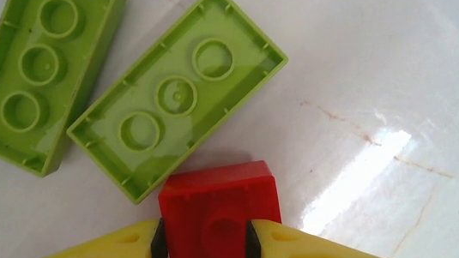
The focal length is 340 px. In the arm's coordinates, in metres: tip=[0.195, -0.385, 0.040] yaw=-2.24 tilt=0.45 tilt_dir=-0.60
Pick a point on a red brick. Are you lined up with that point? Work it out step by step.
Red brick: at (221, 201)
Going straight down, the gripper lands at: (205, 236)
Offset right in the image ≈ 0.004 m
Offset up in the image ≈ 0.010 m
Image right, in the arm's axes = (cos(yaw), sin(yaw)) = (cos(-2.24), sin(-2.24)) = (-0.620, -0.784)
Image up, in the arm's axes = (-sin(yaw), cos(yaw)) = (0.784, -0.620)
Move = offset right × image right + offset up × image up = 0.004 × (-0.620, -0.784) + 0.010 × (0.784, -0.620) = (0.005, -0.009) m
Goal = tip + move = (0.195, -0.385) + (0.005, -0.009) = (0.200, -0.394) m
Distance to move = √(0.005² + (-0.009)²) = 0.010 m
Lined up (within 0.02 m)? 0.010 < 0.02, so yes
